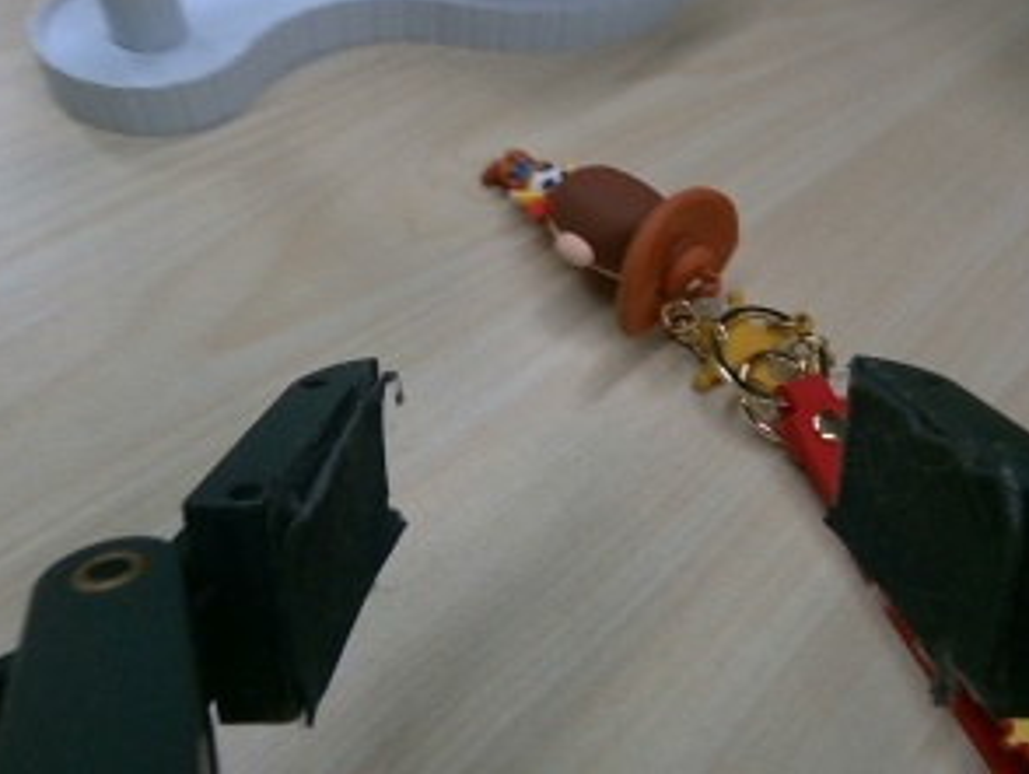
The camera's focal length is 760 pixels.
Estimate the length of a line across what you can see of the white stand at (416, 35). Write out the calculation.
Physical span ≈ 17.8 cm
Edge pixels: (33, 35), (631, 35)
Span in the image = 631 - 33 = 598 px
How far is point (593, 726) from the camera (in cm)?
13.5
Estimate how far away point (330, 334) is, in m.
0.173
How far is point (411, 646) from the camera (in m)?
0.139
